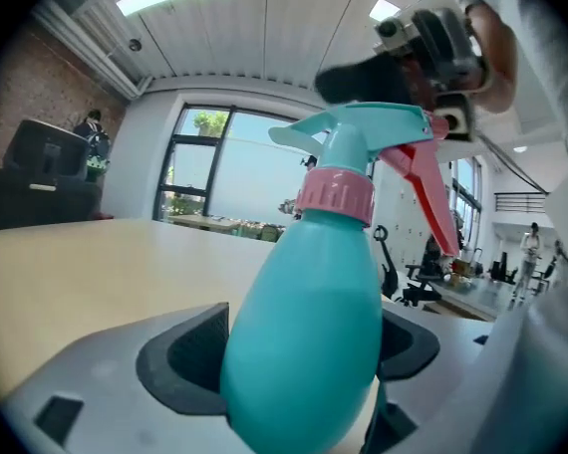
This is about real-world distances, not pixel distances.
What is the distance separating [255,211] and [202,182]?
97.0cm

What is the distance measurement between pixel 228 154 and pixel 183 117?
3.644 ft

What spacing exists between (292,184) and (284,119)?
111.7 cm

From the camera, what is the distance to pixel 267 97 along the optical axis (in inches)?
72.95

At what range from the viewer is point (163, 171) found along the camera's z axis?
2.041 meters

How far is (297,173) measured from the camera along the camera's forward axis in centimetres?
238.4

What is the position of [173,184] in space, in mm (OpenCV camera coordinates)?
(-1807, -702, 2159)

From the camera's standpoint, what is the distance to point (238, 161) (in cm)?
224.1

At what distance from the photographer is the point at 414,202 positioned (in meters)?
1.829

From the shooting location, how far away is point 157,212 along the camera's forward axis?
2105 mm

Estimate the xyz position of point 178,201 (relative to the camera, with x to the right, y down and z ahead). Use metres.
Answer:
(-1.730, -0.426, 2.220)

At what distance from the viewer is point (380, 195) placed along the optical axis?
2.084 m

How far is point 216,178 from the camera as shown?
222.7 centimetres

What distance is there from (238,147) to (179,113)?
1230mm

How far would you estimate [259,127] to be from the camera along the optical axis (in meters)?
2.216

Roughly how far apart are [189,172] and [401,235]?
3413mm

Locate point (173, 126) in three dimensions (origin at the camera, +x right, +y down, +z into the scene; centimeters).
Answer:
(-180.0, -163.2, 192.3)

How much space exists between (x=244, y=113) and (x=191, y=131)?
3.026 feet
